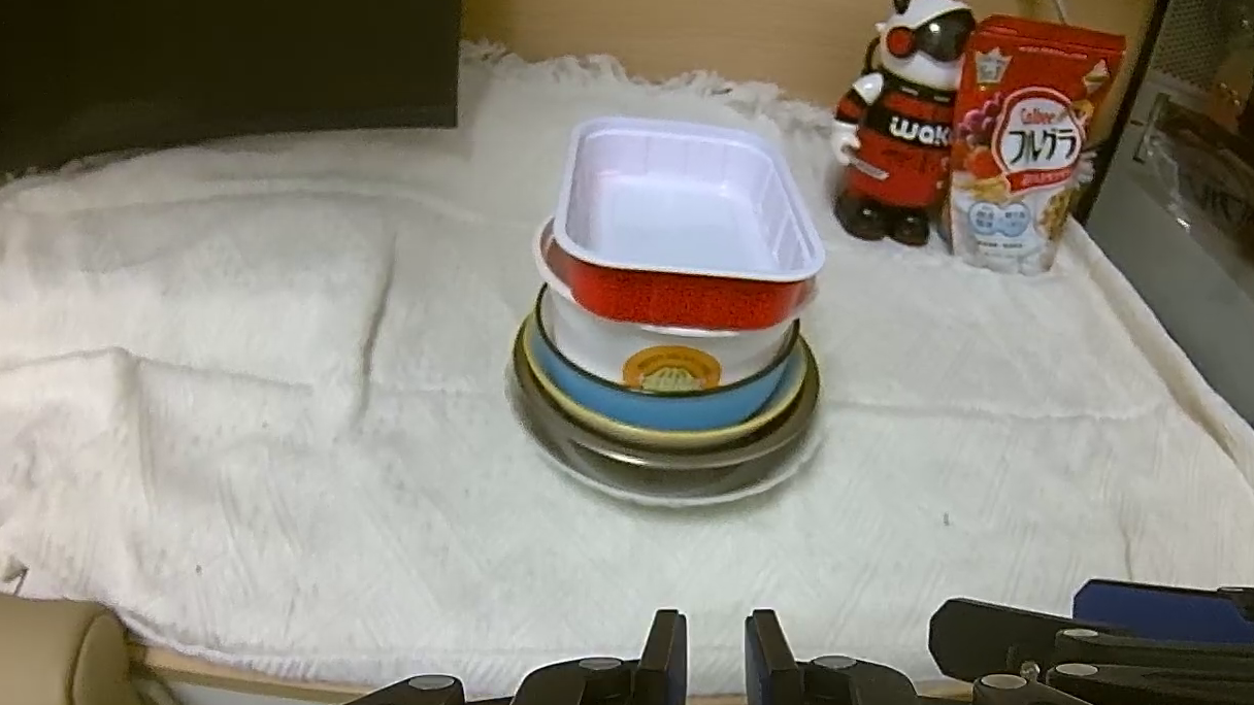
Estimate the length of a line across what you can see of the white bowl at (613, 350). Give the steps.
Real size: about 11.4 cm
Edges: (544, 330), (772, 363)
Size in the image = sqrt((772 - 544)^2 + (363 - 330)^2) = 230 px
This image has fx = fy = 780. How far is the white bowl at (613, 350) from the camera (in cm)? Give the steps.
Distance = focal length * real size / size in the image = 780 * 11.4 / 230 = 38.7 cm
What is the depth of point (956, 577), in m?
0.425
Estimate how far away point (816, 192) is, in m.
0.727
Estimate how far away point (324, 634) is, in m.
0.329
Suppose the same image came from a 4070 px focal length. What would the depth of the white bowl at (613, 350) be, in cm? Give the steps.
Distance = focal length * real size / size in the image = 4070 * 11.4 / 230 = 201.7 cm
